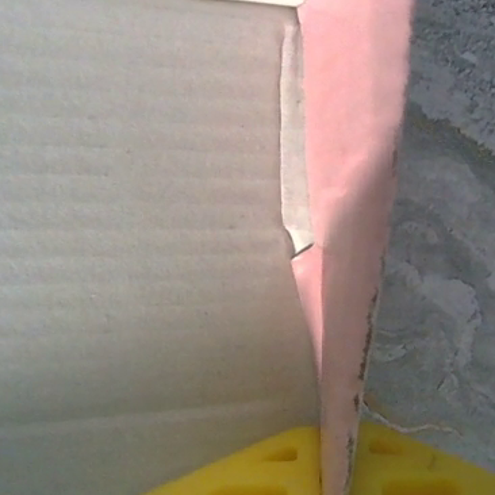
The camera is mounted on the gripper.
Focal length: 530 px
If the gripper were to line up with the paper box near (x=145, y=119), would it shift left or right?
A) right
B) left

B

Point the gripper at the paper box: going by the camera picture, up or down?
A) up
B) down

A

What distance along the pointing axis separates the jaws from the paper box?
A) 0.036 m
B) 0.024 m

B

